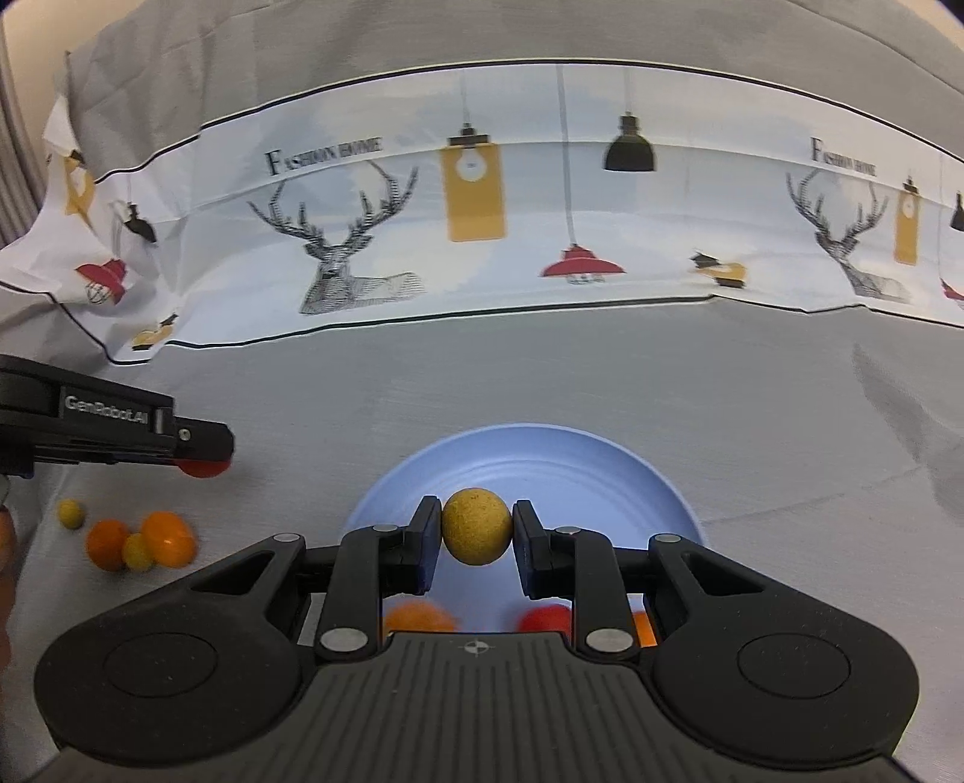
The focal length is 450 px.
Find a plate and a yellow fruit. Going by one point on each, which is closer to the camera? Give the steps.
Plate: pixel (580, 479), depth ≈ 26.0 cm
Yellow fruit: pixel (476, 520), depth ≈ 12.8 cm
Compare the depths: 12.8 < 26.0
Closer: yellow fruit
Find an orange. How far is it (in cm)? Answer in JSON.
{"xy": [172, 545], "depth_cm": 22.9}
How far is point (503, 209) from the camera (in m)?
0.448
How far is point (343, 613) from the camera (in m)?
0.064
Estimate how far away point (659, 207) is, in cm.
43.2
